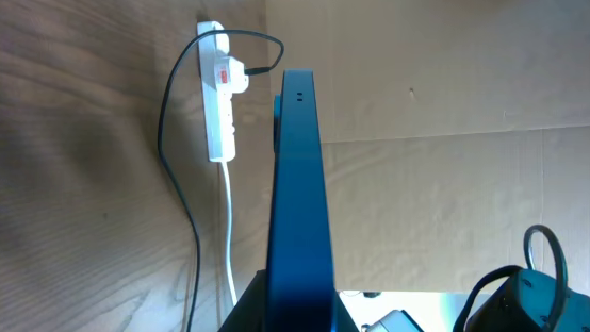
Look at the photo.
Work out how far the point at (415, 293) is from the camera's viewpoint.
967 mm.
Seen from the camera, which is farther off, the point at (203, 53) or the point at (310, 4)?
The point at (310, 4).
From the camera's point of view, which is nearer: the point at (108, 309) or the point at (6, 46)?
The point at (6, 46).
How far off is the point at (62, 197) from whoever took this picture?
261 mm.
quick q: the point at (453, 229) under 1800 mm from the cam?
Yes.
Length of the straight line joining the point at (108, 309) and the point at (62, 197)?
111 mm.
